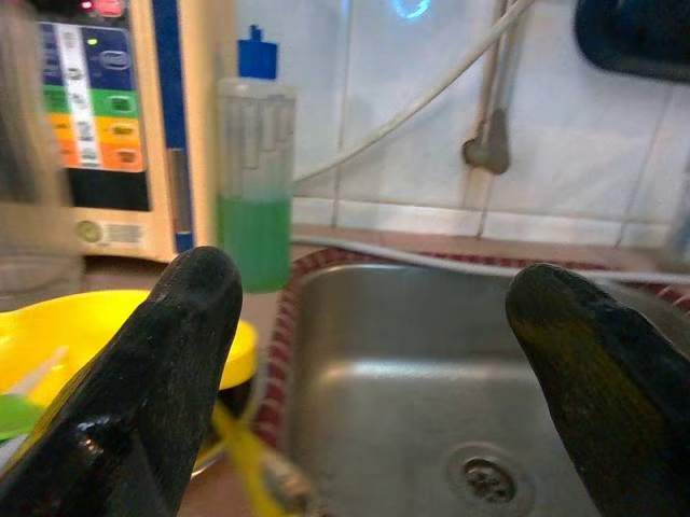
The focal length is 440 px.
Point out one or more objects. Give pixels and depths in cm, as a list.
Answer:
- sink basin [410, 367]: 52.0 cm

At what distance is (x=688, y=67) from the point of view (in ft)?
1.526

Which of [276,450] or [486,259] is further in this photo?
[486,259]

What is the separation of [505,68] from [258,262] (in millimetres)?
344

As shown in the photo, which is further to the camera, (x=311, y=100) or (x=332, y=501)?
(x=311, y=100)

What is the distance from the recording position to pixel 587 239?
572 millimetres

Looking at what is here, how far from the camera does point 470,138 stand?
515mm

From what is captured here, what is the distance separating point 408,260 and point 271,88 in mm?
241

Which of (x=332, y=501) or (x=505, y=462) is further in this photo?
(x=505, y=462)

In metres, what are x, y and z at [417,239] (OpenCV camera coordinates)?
(0.088, -0.019, 0.536)

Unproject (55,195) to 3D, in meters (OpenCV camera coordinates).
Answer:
(-0.214, -0.044, 0.316)

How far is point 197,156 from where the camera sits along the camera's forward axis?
33.3 cm

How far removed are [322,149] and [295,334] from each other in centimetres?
25.0

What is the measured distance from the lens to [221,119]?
0.323 metres

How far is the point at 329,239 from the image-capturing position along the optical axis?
1.595ft

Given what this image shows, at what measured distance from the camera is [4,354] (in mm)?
202

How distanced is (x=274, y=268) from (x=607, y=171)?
441mm

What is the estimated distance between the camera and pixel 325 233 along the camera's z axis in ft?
1.735
